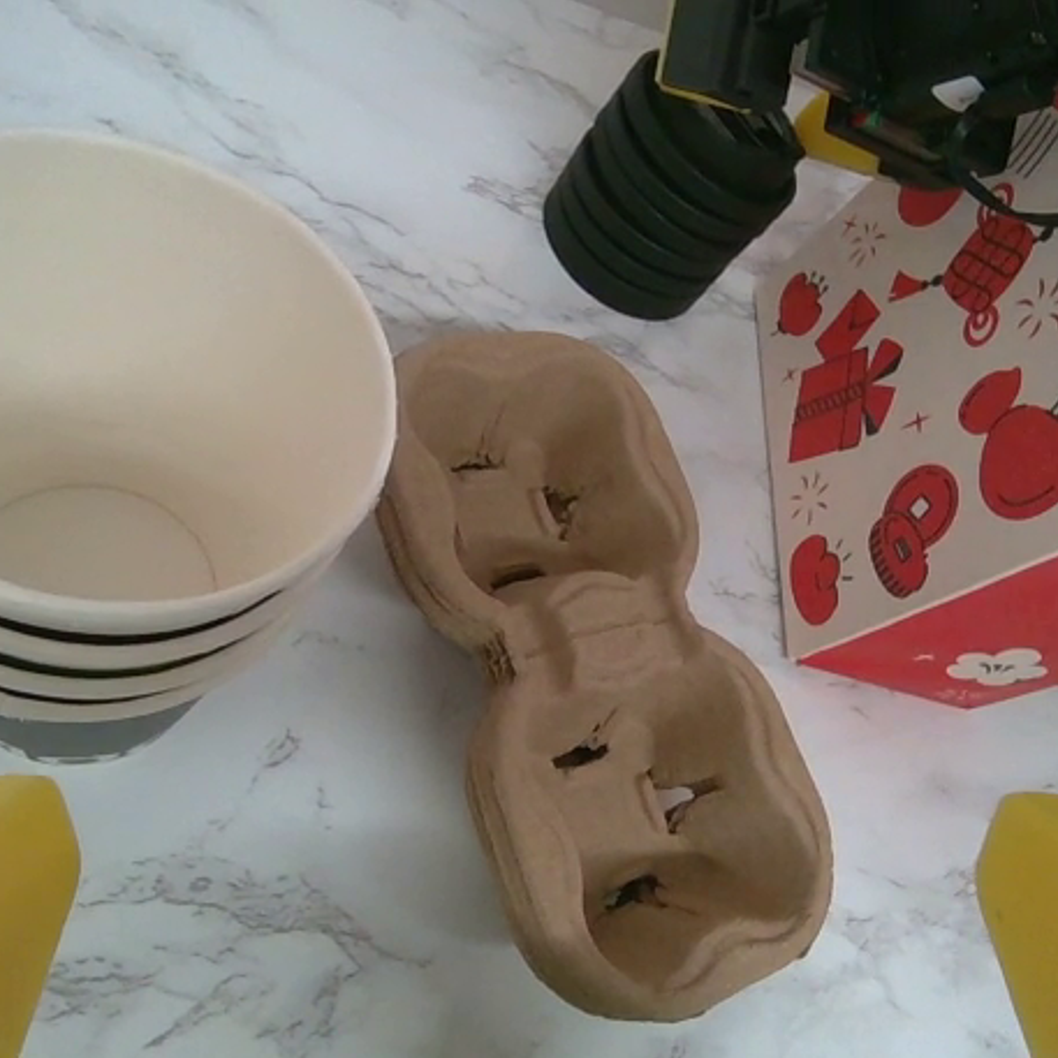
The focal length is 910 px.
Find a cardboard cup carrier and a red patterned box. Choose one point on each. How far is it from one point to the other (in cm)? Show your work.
Cardboard cup carrier: pixel (591, 765), depth ≈ 29.9 cm
Red patterned box: pixel (1033, 441), depth ≈ 29.8 cm
Offset across the image ≈ 18.2 cm
Depth offset = 29.9 − 29.8 = 0.1 cm
Total distance = √(offset across the image² + depth offset²) = √(18.2² + 0.1²) = 18.2 cm
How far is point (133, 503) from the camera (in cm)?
22.8
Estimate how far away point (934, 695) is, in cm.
39.0
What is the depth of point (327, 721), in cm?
29.0
